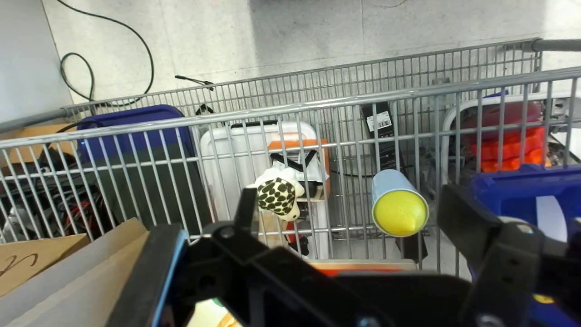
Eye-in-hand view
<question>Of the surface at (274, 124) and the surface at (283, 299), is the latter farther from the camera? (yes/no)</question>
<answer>No.</answer>
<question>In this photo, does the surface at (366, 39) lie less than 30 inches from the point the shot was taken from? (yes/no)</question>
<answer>No.</answer>
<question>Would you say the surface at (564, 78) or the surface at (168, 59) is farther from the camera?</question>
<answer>The surface at (168, 59).</answer>
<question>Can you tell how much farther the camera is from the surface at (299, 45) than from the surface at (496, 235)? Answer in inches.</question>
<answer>~34.6 inches.</answer>
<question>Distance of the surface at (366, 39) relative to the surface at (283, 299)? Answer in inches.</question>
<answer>~39.1 inches.</answer>
